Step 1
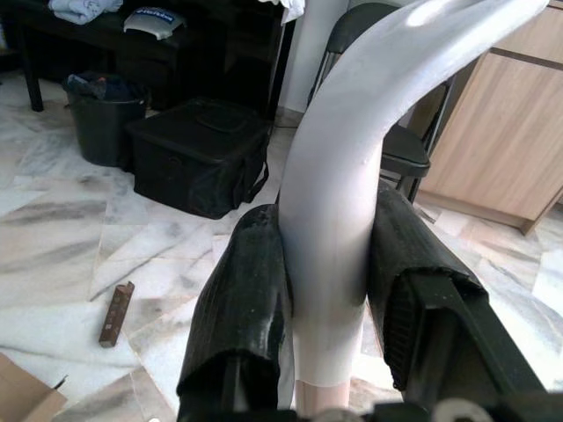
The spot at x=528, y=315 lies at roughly 115 cm from the camera.
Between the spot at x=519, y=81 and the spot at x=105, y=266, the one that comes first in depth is the spot at x=105, y=266.
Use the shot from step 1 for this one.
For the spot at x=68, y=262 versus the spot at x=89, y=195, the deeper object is the spot at x=89, y=195.
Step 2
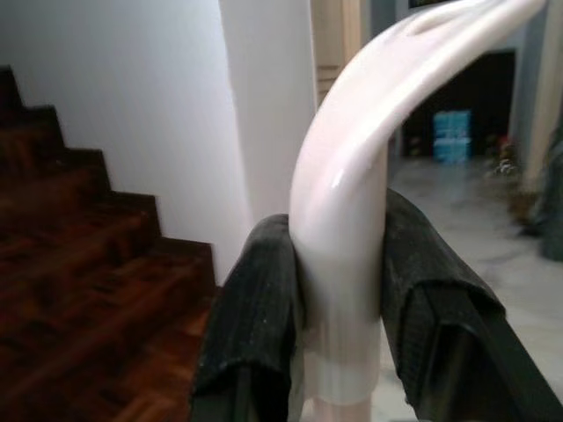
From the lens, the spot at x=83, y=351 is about 83 cm away.
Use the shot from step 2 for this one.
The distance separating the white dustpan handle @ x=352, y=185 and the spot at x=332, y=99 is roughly 2 cm.
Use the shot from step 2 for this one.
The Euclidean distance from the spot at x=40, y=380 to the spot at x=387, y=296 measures 96 cm.
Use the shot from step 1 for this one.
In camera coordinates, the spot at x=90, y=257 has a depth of 94 cm.
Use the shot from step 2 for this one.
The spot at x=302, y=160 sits 7 cm from the camera.
